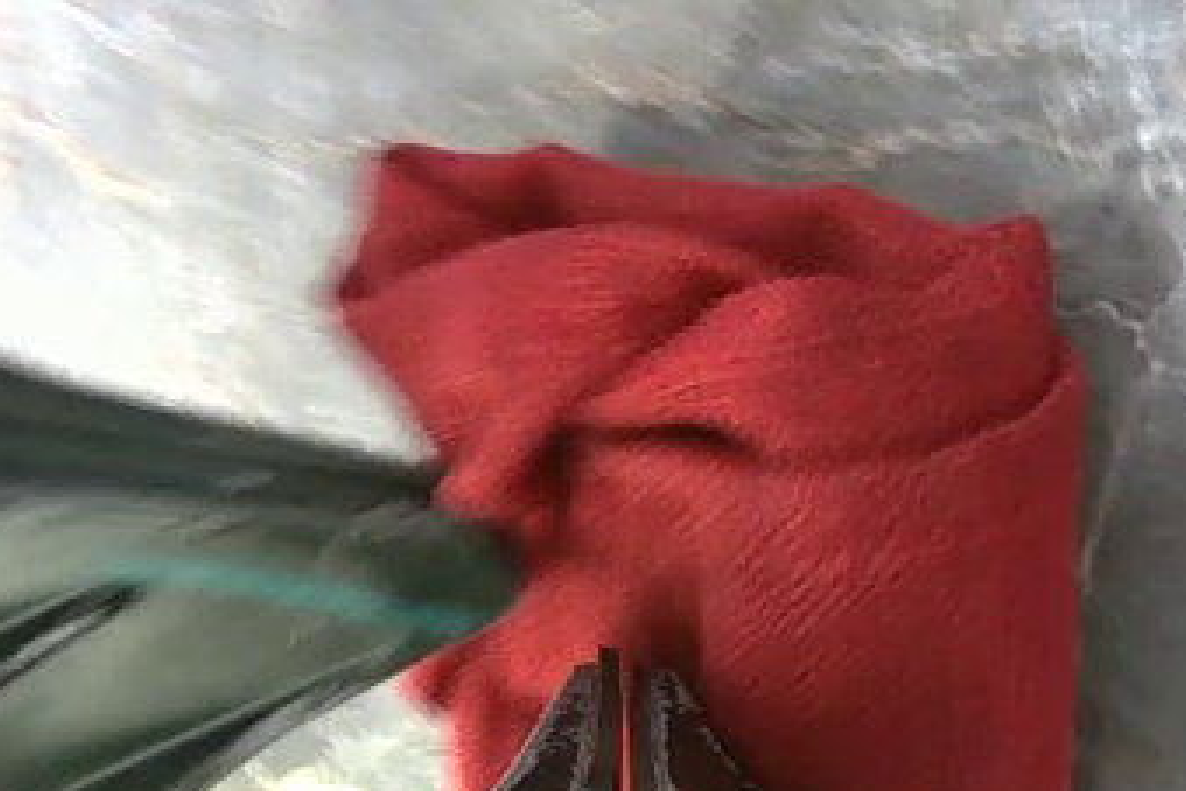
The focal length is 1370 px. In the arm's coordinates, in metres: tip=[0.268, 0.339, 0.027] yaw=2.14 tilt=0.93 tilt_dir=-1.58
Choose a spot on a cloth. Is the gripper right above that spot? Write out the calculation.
Cloth: pixel (771, 425)
Going straight down, the gripper lands at: (719, 654)
Error right in the image ≈ 0.030 m
Error up in the image ≈ 0.043 m
Image right, in the arm's axes = (cos(yaw), sin(yaw)) = (cos(2.14), sin(2.14)) = (-0.539, 0.842)
Image up, in the arm's axes = (-sin(yaw), cos(yaw)) = (-0.842, -0.539)
Move = error right × image right + error up × image up = 0.030 × (-0.539, 0.842) + 0.043 × (-0.842, -0.539) = (-0.052, 0.002) m
Goal = tip + move = (0.268, 0.339) + (-0.052, 0.002) = (0.216, 0.341) m
Length of the move = √((-0.052)² + 0.002²) = 0.052 m
Lined up (within 0.02 m)? 0.052 ≥ 0.02, so no
